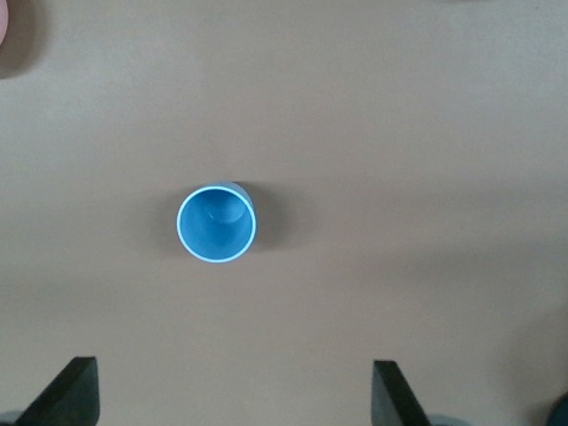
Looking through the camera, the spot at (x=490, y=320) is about 596mm away.
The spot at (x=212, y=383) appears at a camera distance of 618mm.
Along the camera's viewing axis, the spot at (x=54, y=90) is 532mm out.
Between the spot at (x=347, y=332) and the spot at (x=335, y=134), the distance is 252mm.
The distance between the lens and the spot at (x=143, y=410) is 628mm.
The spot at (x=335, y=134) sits 543mm from the camera.
